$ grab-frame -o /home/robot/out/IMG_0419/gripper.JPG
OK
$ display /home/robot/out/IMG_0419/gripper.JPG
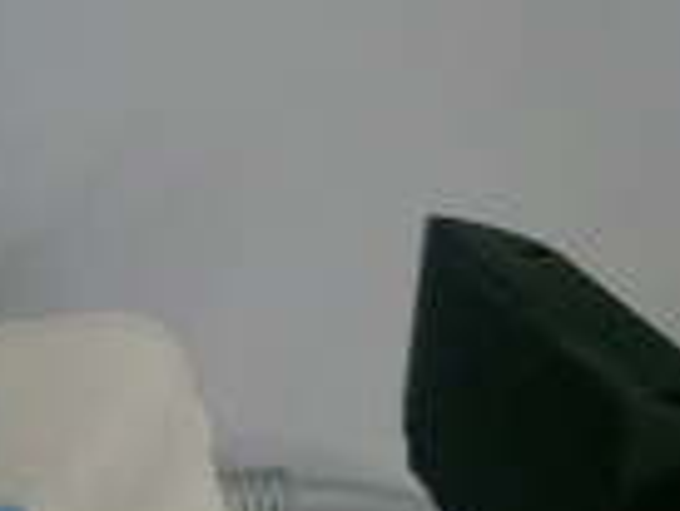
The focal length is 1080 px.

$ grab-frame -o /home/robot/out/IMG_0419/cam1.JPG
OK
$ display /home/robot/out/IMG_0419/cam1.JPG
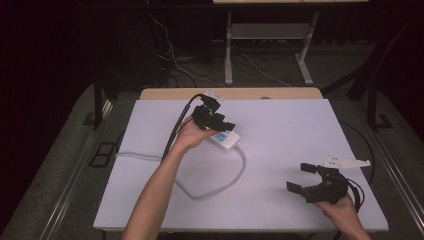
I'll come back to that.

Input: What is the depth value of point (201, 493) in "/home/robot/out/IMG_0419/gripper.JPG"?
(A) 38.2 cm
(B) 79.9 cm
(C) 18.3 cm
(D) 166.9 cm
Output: (C)
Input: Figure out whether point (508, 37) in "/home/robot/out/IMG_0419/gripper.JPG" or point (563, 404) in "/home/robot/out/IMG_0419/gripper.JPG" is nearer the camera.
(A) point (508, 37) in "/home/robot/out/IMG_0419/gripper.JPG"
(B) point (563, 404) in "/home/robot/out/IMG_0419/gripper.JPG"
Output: (B)
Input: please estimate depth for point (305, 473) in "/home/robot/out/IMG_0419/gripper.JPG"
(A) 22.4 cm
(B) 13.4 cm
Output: (A)
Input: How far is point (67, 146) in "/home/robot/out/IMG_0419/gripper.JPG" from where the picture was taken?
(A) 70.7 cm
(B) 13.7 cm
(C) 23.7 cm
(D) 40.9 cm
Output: (C)
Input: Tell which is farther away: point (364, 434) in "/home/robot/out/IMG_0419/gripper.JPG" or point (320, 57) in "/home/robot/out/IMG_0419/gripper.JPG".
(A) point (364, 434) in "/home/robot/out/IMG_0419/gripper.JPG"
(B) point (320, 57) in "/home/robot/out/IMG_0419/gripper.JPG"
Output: (B)
